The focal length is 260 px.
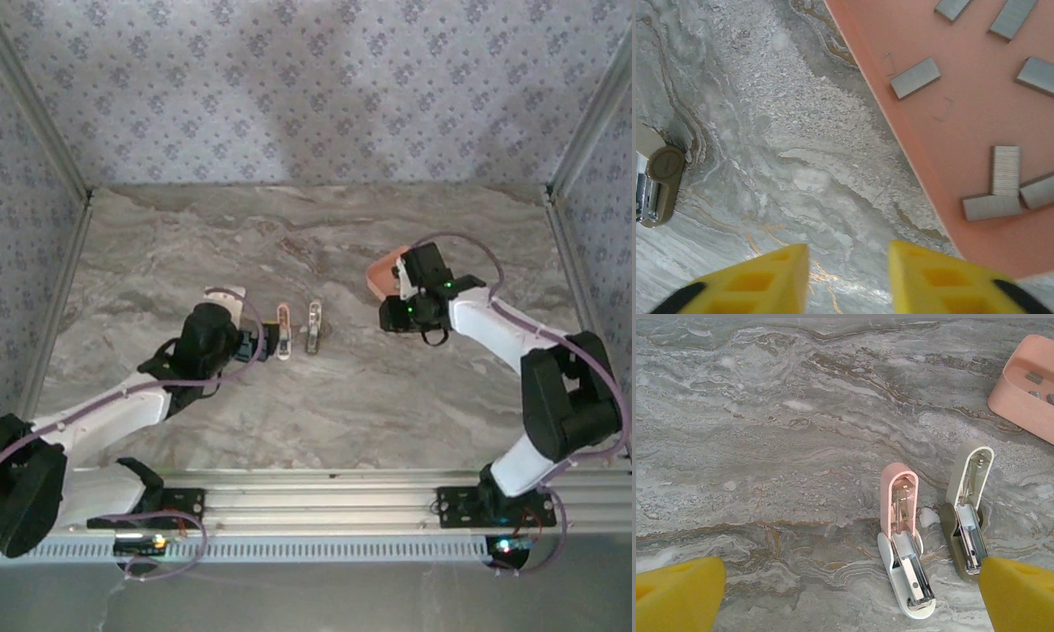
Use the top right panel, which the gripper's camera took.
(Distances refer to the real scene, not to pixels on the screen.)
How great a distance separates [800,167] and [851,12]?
10.0 centimetres

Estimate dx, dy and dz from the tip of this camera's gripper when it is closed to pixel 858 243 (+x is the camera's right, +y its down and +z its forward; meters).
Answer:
(0.007, 0.018, 0.065)

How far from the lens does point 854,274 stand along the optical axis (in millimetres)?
159

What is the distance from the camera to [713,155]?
0.181 metres

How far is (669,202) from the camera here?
18.5 centimetres

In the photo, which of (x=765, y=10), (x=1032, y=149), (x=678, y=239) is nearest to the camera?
(x=1032, y=149)

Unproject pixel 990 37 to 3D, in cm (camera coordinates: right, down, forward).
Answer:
(7.7, -6.4, 13.4)

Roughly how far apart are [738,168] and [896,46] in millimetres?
130

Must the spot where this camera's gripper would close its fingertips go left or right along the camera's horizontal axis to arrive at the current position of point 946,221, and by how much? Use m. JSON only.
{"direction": "right", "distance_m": 0.052}

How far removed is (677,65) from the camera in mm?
186

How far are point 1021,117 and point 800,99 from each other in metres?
0.127

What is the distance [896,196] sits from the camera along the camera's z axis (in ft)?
0.497

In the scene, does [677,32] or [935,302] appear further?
[677,32]

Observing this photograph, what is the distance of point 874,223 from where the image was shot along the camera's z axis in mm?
155

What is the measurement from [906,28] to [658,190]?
196mm

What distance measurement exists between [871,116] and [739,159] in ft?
0.313

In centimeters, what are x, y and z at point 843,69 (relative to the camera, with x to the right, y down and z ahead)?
(-0.1, -5.4, 15.7)

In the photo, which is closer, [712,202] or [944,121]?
[944,121]

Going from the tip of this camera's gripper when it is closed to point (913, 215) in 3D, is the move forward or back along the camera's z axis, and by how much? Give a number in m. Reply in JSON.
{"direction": "forward", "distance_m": 0.056}

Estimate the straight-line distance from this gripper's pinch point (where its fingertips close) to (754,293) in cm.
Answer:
4.1

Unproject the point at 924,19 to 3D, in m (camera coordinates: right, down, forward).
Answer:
(0.044, -0.078, 0.142)

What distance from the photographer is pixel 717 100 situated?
0.179 metres

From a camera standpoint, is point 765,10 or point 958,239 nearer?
point 958,239

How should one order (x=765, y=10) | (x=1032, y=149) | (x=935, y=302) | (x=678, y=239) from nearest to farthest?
(x=935, y=302)
(x=1032, y=149)
(x=765, y=10)
(x=678, y=239)

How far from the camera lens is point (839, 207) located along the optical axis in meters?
0.160

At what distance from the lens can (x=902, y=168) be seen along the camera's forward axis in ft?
0.493
